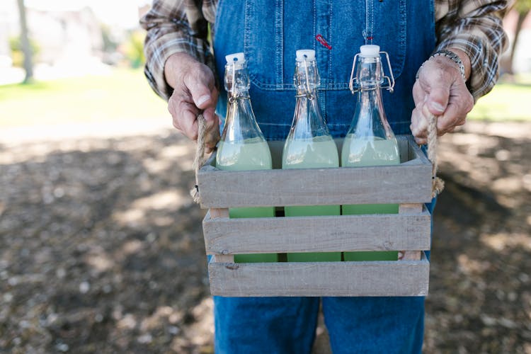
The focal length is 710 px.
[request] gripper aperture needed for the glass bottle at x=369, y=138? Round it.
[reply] 0.08 metres.
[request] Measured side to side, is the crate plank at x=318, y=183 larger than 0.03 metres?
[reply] Yes.
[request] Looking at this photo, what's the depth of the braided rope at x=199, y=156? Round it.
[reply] 1.04 metres.
